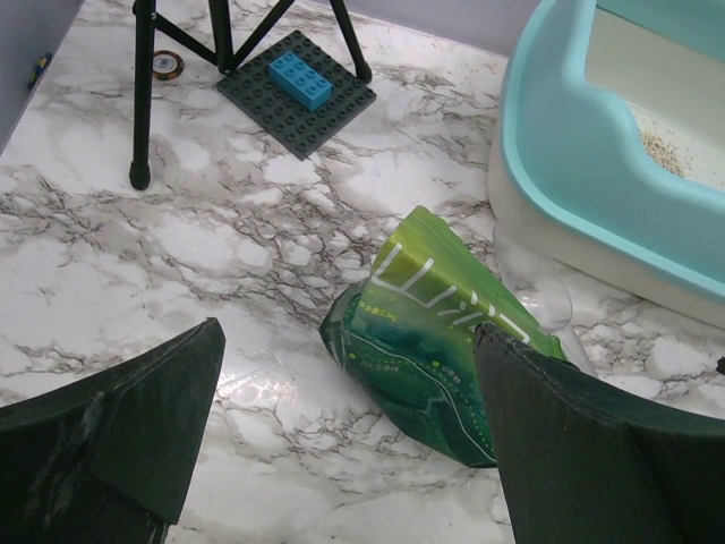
width across the grey baseplate = 126 mm
